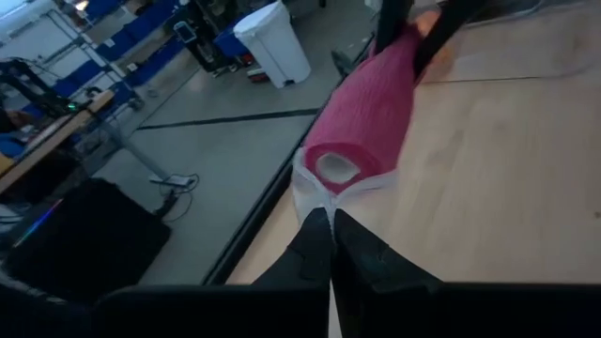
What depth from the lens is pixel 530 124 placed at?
31.2 centimetres

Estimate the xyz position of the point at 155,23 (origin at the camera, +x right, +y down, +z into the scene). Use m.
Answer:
(-2.214, -2.226, 4.532)

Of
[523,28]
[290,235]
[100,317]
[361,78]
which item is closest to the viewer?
[100,317]

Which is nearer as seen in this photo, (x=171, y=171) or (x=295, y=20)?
(x=171, y=171)

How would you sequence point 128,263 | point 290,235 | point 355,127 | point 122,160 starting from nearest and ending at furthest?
point 355,127 → point 290,235 → point 128,263 → point 122,160

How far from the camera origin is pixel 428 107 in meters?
0.408

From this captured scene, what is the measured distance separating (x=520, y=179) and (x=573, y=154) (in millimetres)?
48

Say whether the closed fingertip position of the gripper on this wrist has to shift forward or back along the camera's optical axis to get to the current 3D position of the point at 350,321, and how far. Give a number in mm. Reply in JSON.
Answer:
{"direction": "back", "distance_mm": 33}

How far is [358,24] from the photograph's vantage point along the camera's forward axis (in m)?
2.839

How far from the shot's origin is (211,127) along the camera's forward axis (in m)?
2.917

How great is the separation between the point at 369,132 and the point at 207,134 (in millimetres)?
2884

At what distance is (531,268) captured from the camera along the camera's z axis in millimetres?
228

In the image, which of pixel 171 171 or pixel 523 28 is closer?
pixel 523 28

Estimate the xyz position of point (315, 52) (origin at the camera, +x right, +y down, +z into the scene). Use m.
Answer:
(0.128, -1.140, 2.888)

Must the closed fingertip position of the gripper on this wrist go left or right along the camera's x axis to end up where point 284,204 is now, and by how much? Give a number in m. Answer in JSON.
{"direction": "left", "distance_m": 0.036}

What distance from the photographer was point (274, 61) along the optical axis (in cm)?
251.9

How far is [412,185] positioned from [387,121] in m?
0.220

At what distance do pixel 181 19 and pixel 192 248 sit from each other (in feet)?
9.227

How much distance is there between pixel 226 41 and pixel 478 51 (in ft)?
9.293

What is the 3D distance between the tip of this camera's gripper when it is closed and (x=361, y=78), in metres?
0.079

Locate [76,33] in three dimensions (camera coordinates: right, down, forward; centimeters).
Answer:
(-298.1, -182.7, 396.3)

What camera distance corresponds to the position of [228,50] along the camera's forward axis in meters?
2.948

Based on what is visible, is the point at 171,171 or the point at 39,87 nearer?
the point at 39,87

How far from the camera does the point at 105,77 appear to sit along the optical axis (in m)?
4.298

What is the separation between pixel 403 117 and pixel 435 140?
0.809ft

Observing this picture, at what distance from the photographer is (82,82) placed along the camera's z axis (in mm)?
4105

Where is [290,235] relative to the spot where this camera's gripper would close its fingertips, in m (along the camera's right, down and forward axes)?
(-0.025, 0.060, 0.268)
